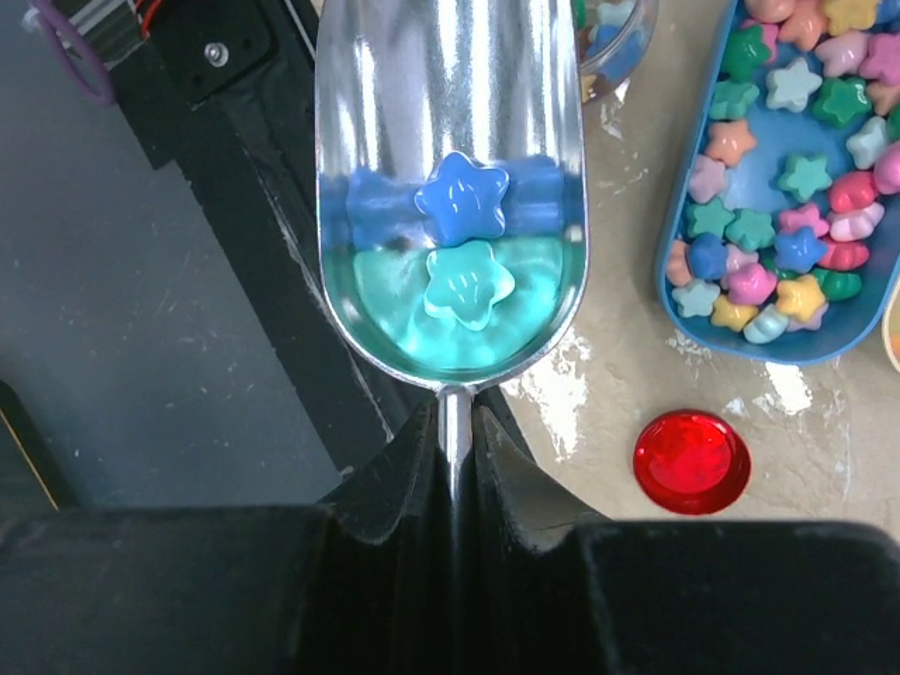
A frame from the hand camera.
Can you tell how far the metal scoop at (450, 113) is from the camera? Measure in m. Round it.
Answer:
0.11 meters.
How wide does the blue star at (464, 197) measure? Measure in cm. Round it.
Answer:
About 2 centimeters.
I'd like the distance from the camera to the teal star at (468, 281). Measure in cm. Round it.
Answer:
It's 12 centimeters away.
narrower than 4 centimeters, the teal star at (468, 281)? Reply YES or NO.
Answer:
YES
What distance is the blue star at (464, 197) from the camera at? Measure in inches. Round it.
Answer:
Estimated at 5 inches.
